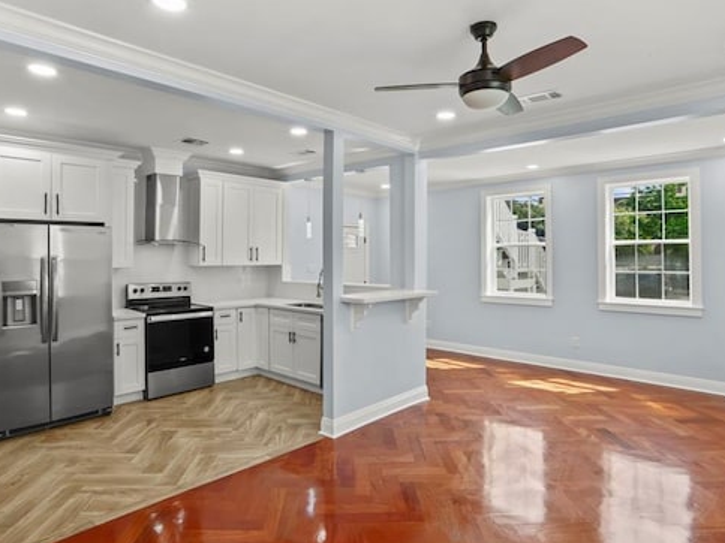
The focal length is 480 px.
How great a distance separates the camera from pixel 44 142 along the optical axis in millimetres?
3987

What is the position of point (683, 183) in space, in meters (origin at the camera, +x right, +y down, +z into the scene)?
(3.53, -0.98, 5.51)

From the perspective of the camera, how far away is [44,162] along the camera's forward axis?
4.03 meters

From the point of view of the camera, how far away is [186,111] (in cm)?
378

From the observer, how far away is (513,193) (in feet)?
22.3

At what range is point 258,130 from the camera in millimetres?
4359

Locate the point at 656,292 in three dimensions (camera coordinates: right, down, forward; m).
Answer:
(3.35, 0.24, 5.71)

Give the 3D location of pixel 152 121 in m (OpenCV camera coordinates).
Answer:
(-1.80, -1.28, 4.04)

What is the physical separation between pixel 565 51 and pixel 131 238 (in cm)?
425

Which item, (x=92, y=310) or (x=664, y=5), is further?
(x=92, y=310)

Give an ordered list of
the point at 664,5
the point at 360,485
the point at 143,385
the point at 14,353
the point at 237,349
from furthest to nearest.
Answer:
the point at 237,349 → the point at 143,385 → the point at 14,353 → the point at 360,485 → the point at 664,5

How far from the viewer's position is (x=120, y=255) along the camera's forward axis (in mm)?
4735

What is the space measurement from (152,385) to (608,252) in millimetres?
5391

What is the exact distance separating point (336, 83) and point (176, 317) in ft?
9.68

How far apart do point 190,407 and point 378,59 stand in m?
3.48

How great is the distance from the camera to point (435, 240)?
7.58m

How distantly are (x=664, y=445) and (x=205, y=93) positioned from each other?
4.17 m

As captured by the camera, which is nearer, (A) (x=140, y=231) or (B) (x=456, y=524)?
(B) (x=456, y=524)

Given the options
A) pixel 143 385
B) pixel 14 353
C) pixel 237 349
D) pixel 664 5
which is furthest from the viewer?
pixel 237 349

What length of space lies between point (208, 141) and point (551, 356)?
494 cm

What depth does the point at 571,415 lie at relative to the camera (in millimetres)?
4489

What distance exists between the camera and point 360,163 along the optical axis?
512cm
